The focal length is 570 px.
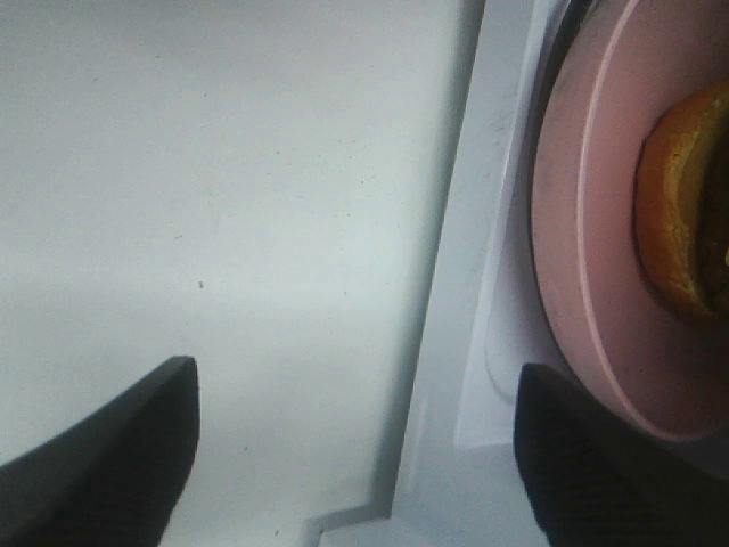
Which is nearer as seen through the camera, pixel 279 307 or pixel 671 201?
pixel 279 307

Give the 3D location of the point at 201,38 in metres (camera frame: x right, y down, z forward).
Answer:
(-0.053, -0.069, 0.184)

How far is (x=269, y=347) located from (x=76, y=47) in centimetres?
11.5

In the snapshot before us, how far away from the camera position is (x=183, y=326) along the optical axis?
0.19 metres

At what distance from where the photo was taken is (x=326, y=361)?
0.23 m

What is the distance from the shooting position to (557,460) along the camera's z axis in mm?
99

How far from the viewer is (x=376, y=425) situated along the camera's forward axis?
0.799ft

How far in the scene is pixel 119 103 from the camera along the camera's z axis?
174 millimetres

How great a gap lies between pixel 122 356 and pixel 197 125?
0.256ft

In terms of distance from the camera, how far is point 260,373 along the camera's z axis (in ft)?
0.69

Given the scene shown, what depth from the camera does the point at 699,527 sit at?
69mm

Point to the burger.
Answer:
[684, 218]

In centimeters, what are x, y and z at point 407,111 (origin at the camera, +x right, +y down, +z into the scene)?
(1.7, -5.8, 23.2)

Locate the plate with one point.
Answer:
(592,228)

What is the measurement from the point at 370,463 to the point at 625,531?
17.7cm

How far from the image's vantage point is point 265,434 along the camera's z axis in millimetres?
217

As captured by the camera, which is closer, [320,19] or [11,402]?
[11,402]

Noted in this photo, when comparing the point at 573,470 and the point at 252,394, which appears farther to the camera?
the point at 252,394

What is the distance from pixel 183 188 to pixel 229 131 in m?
0.03
